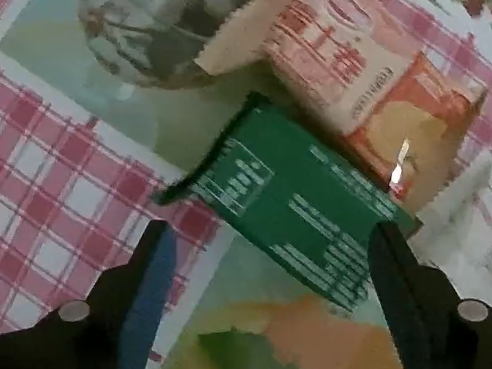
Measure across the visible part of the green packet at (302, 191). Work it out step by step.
True size ≈ 4.0 cm
Edges: (259, 247), (334, 152)
Apparent size = √((334 − 259)² + (247 − 152)²) = 121 px
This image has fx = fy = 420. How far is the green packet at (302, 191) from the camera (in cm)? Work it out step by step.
Distance from the camera = focal length × true size / apparent size = 420 × 4.0 / 121 = 13.9 cm
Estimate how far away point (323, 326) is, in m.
0.151
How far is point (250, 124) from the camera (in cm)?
13.6
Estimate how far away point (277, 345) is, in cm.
14.6
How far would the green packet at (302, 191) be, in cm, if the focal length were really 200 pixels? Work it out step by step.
Distance from the camera = focal length × true size / apparent size = 200 × 4.0 / 121 = 6.6 cm
